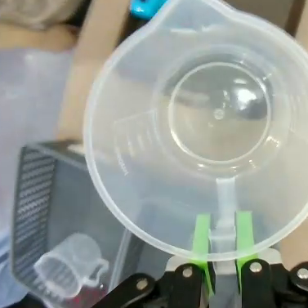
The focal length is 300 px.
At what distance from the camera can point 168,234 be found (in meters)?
0.127

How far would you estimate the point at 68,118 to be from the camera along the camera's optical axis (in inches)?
22.93

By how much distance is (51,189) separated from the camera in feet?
2.000

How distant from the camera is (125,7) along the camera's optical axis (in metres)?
0.512

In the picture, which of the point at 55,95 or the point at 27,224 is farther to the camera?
the point at 55,95

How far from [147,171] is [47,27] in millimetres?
595

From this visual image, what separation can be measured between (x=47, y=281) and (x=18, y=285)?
3.394 feet

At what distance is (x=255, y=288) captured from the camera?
9.2 cm

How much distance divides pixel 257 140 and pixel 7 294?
1553 mm

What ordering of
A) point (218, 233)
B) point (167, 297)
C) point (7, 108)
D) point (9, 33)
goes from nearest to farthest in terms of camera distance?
point (167, 297), point (218, 233), point (9, 33), point (7, 108)

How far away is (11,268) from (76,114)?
34.5 centimetres

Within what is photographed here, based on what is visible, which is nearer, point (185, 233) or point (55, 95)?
point (185, 233)

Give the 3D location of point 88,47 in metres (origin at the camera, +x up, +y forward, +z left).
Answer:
(0.206, 0.546, 0.132)

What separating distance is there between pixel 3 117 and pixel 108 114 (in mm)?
1911

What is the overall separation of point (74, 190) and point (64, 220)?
0.255 ft

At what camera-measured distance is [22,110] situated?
1708 mm

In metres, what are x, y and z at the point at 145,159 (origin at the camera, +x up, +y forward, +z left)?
(-0.003, 0.158, 0.005)

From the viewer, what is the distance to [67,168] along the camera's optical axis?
0.593 metres

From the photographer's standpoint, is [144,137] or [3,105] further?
[3,105]

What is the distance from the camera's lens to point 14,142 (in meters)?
1.766

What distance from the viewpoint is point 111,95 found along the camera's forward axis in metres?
0.123

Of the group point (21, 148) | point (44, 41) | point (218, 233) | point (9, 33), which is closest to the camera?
point (218, 233)

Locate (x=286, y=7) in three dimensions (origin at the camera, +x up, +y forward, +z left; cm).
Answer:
(25.4, 42.8, -22.0)
